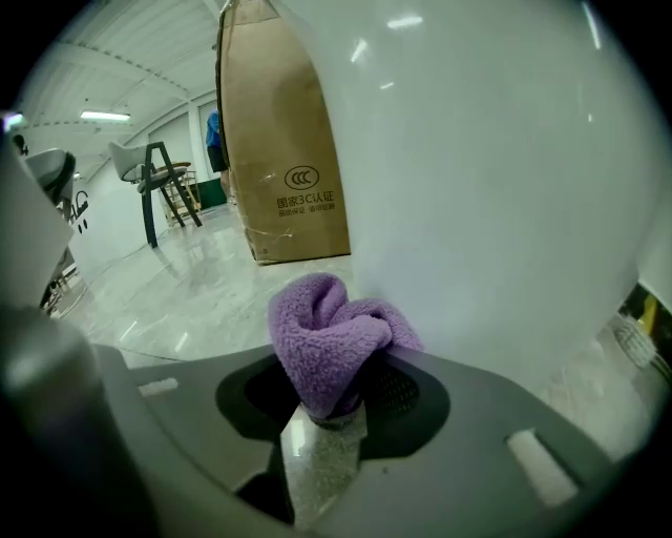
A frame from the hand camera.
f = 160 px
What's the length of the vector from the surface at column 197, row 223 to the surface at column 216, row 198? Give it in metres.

2.451 metres

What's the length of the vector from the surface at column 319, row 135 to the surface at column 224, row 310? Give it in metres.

0.338 metres

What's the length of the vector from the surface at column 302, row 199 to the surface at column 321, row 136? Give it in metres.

0.117 metres

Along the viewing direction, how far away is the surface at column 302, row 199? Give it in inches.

11.1 inches

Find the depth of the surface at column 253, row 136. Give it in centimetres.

21.3 centimetres

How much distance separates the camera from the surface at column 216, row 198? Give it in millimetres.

2609 millimetres

